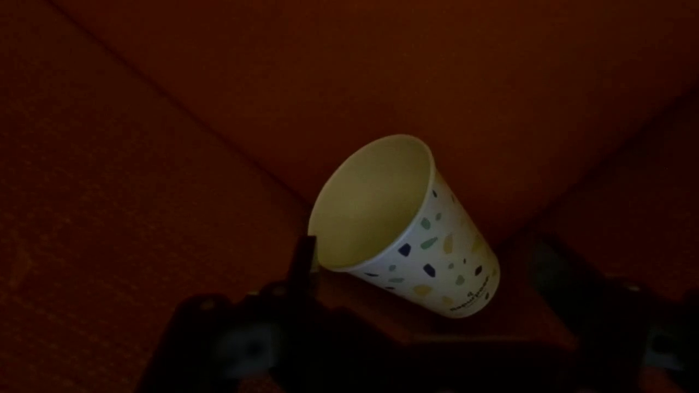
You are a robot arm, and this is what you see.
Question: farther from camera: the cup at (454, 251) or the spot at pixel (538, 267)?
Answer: The cup at (454, 251).

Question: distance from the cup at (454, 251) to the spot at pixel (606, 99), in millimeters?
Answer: The distance is about 155 mm.

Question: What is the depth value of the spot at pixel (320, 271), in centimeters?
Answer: About 23.0 cm from the camera.

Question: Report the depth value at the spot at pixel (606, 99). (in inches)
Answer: It's 10.5 in away.

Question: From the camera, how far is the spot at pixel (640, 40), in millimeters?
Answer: Close to 250 mm.

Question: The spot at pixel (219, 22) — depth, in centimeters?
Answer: Estimated at 21.3 cm.

